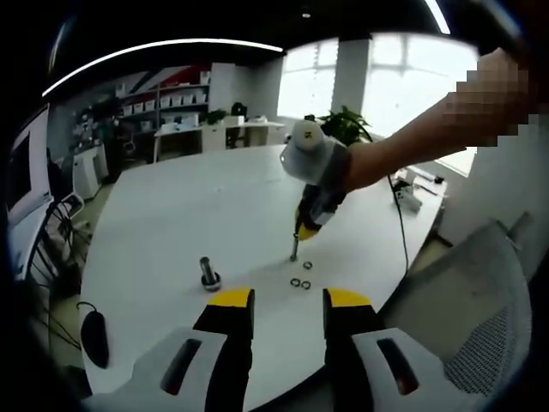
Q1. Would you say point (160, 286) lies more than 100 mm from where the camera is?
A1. yes

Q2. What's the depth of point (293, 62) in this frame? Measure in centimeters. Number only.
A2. 315.0

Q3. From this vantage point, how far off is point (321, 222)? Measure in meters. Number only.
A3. 0.274

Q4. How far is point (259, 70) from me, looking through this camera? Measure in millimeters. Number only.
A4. 4098

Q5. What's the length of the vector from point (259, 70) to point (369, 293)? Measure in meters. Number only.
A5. 5.741

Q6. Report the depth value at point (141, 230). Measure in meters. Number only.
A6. 0.371

